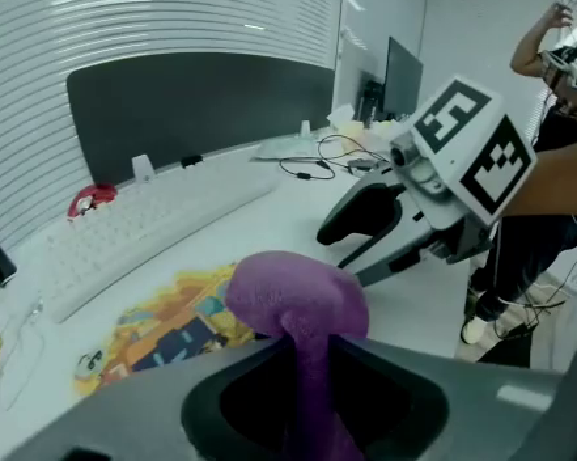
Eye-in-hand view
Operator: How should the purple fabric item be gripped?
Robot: Gently, without snagging the fabric
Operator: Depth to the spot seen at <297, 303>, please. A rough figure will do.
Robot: 100 millimetres
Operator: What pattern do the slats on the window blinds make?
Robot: Stripes
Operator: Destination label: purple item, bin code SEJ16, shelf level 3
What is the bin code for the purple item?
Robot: Bin code SEJ16
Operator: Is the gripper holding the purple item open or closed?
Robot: The gripper is closed on the purple item.
